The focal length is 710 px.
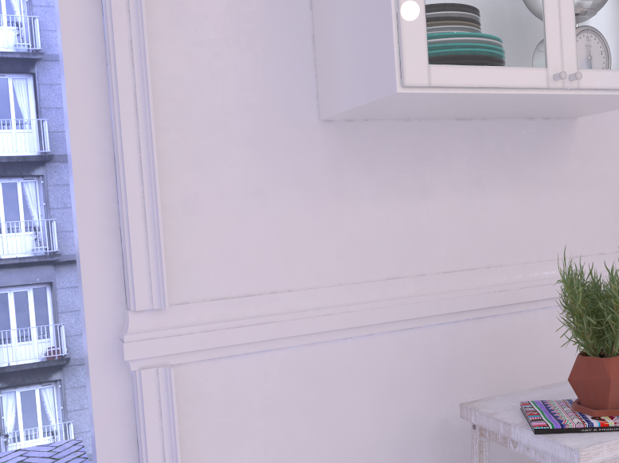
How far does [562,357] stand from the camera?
2.02 meters

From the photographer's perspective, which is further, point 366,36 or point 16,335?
point 16,335

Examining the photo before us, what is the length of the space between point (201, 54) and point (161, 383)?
74cm

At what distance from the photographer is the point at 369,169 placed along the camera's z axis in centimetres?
178

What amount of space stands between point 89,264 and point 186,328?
25cm

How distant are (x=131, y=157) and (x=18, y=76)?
11.4 feet

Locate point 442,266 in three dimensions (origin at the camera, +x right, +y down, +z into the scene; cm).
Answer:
(35, 9, 186)

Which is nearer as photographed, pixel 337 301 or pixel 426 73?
pixel 426 73

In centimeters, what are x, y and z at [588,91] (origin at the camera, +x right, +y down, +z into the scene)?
(62, -32, 155)

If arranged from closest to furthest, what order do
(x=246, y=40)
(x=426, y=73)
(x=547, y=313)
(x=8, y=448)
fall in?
(x=426, y=73) → (x=246, y=40) → (x=547, y=313) → (x=8, y=448)

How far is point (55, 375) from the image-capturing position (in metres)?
4.66

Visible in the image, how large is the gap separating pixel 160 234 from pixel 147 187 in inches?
4.2

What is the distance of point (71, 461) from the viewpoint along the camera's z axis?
10.2 feet

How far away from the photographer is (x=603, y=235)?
2.08m

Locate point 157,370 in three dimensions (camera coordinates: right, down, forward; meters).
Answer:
(-0.33, 0.30, 1.56)

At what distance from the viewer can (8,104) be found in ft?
14.9

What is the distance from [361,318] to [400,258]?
0.63 ft

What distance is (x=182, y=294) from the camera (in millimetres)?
1603

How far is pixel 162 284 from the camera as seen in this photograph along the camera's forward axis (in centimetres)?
155

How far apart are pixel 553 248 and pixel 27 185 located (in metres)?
3.61

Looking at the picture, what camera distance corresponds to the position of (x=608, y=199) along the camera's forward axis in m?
2.08

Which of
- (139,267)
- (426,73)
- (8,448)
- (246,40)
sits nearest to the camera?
(426,73)

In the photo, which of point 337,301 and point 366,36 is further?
point 337,301
